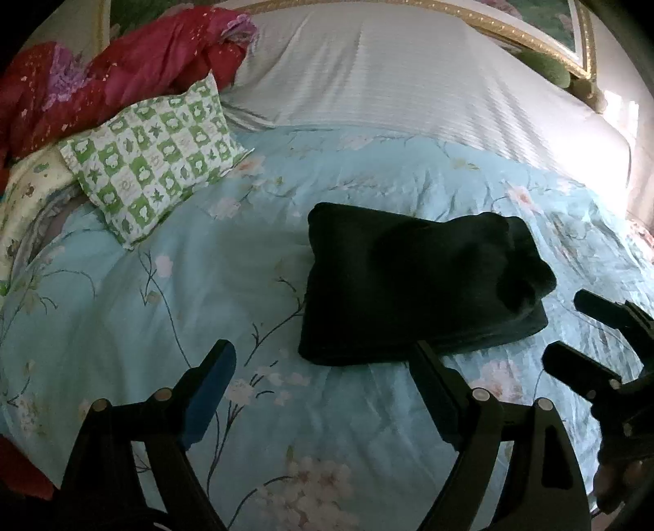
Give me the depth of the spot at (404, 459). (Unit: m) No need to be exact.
0.14 metres

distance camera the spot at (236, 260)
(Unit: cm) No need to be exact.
29 centimetres

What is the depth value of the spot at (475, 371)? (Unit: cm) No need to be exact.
18 centimetres

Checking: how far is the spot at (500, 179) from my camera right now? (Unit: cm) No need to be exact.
43 centimetres

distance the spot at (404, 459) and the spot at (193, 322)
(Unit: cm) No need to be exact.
23 centimetres

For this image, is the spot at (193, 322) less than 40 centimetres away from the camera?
yes

